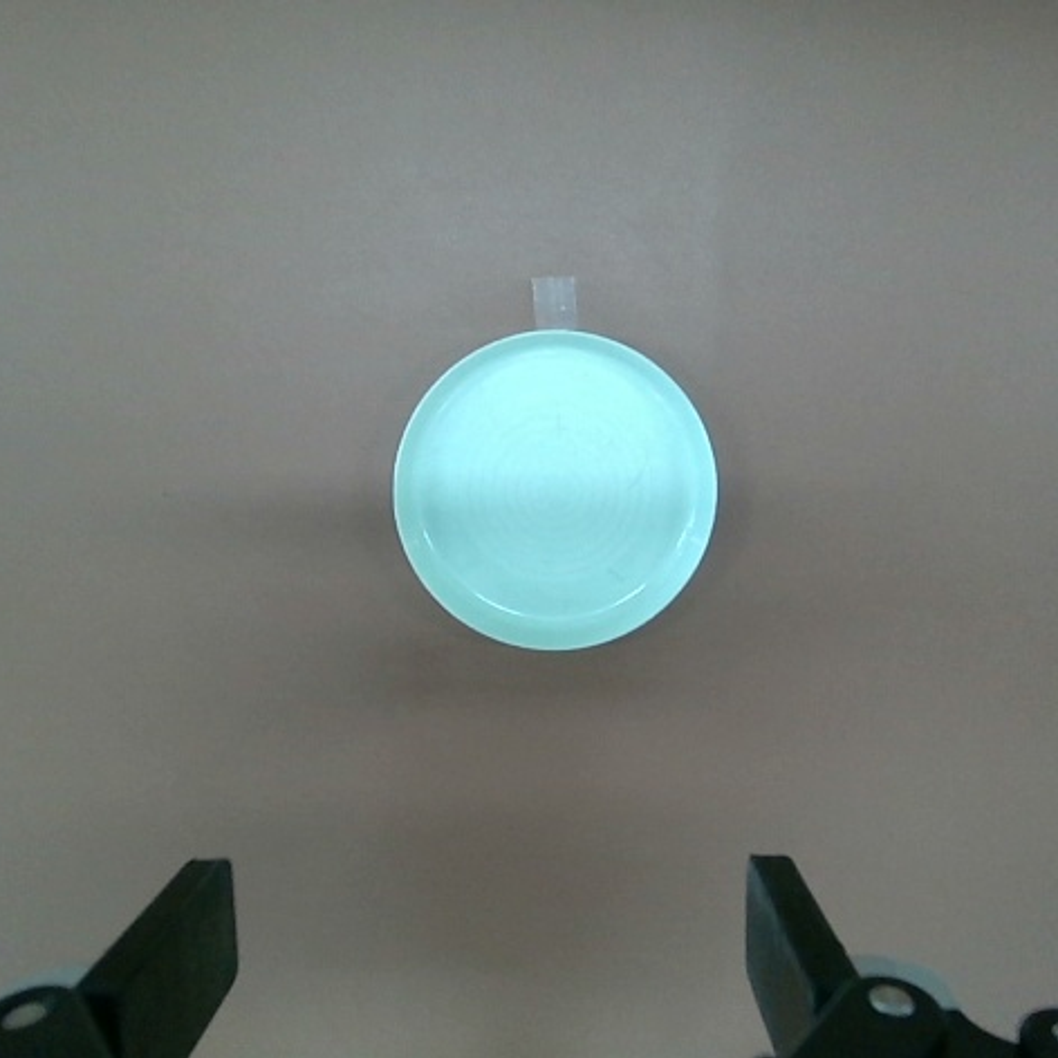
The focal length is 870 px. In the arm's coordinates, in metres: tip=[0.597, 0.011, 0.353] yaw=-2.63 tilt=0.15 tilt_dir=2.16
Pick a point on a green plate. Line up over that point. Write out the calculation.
Green plate: at (557, 492)
Where the gripper would land: (519, 507)
Gap right in the image ≈ 0.022 m
Gap up in the image ≈ 0.008 m
Image right, in the arm's axes = (cos(yaw), sin(yaw)) = (cos(-2.63), sin(-2.63)) = (-0.872, -0.490)
Image up, in the arm's axes = (-sin(yaw), cos(yaw)) = (0.490, -0.872)
Move = gap right × image right + gap up × image up = 0.022 × (-0.872, -0.490) + 0.008 × (0.490, -0.872) = (-0.015, -0.018) m
Goal = tip + move = (0.597, 0.011) + (-0.015, -0.018) = (0.582, -0.007) m
Length of the move = √((-0.015)² + (-0.018)²) = 0.023 m
Lined up already (within 0.02 m)? 0.023 ≥ 0.02, so no
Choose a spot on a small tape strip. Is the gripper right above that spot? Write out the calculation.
Small tape strip: at (554, 299)
Where the gripper would land: (519, 507)
Gap right in the image ≈ 0.021 m
Gap up in the image ≈ 0.118 m
Image right, in the arm's axes = (cos(yaw), sin(yaw)) = (cos(-2.63), sin(-2.63)) = (-0.872, -0.490)
Image up, in the arm's axes = (-sin(yaw), cos(yaw)) = (0.490, -0.872)
Move = gap right × image right + gap up × image up = 0.021 × (-0.872, -0.490) + 0.118 × (0.490, -0.872) = (0.040, -0.113) m
Goal = tip + move = (0.597, 0.011) + (0.040, -0.113) = (0.637, -0.102) m
Length of the move = √(0.040² + (-0.113)²) = 0.120 m
Lined up (within 0.02 m)? 0.120 ≥ 0.02, so no
